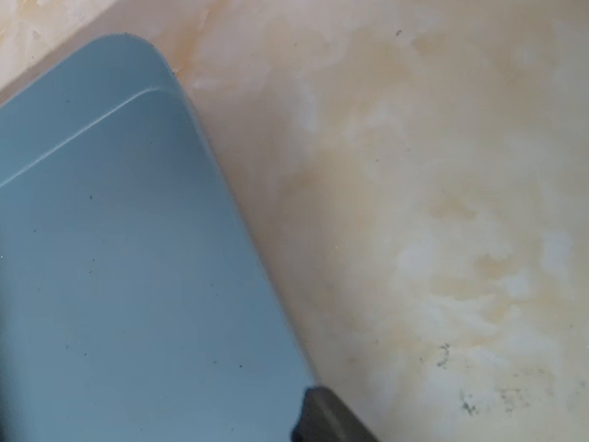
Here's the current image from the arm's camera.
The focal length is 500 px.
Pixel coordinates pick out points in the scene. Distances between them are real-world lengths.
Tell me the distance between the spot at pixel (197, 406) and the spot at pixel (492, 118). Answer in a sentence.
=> A string stretched from the spot at pixel (197, 406) to the spot at pixel (492, 118) would measure 141 mm.
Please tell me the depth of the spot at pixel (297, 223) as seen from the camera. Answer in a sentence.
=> Looking through the camera, the spot at pixel (297, 223) is about 198 mm away.
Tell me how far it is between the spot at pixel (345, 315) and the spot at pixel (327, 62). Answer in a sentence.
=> The 3D distance between the spot at pixel (345, 315) and the spot at pixel (327, 62) comes to 86 mm.
